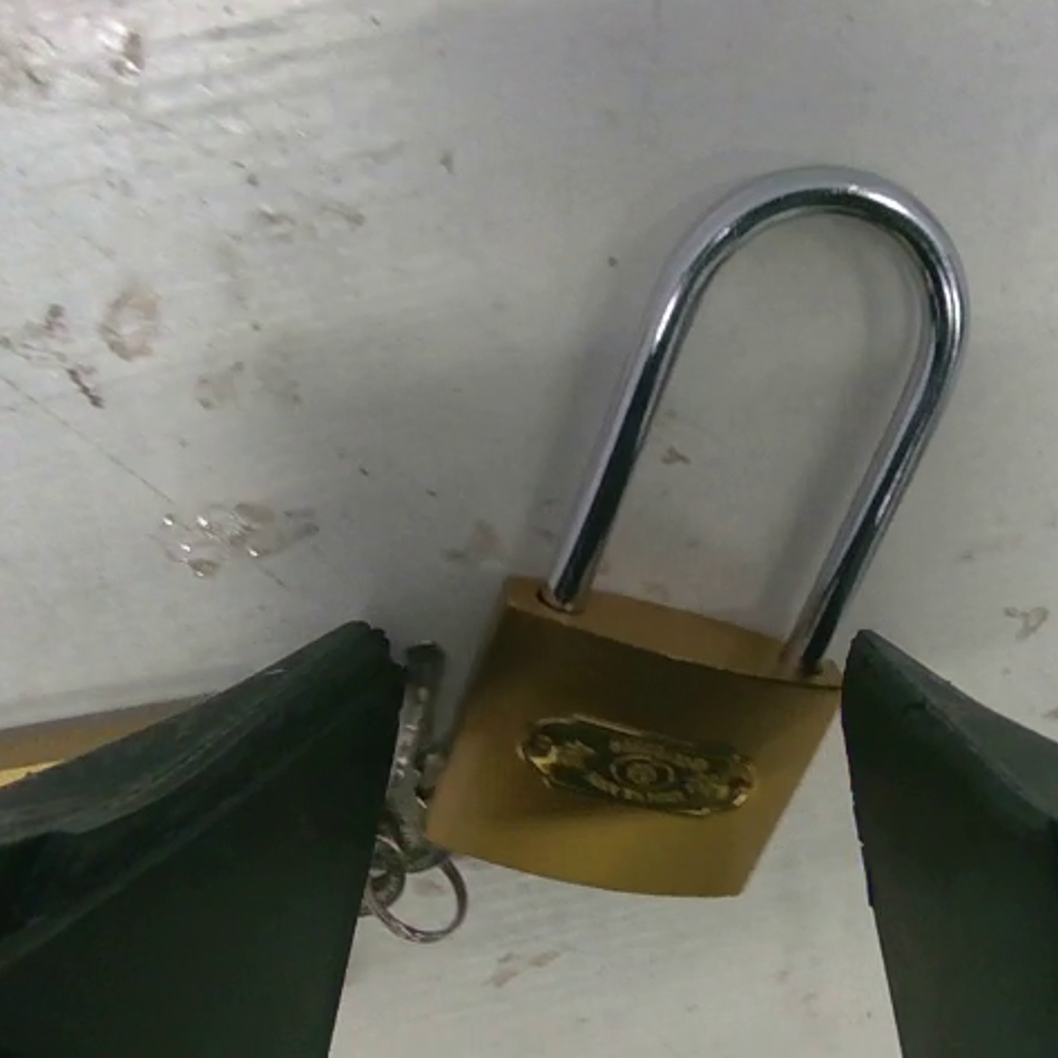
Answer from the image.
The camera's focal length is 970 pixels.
If the camera pans steadily, which direction, right or left, makes the steel shackle drop out of view soonest?
A: right B: left

B: left

If every pixel's x were replaced by width minus x, which side would the steel shackle land on, left or right?
A: left B: right

A: left

